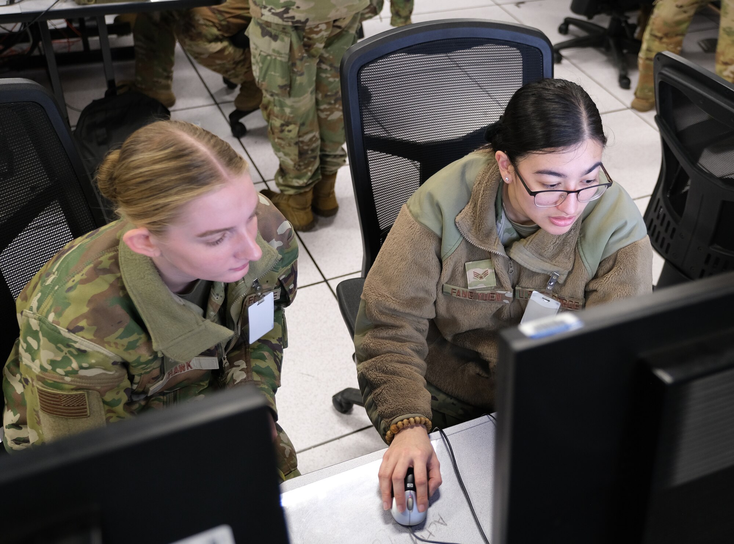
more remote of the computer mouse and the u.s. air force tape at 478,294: the u.s. air force tape
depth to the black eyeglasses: 5.3 feet
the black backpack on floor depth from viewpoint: 9.6 feet
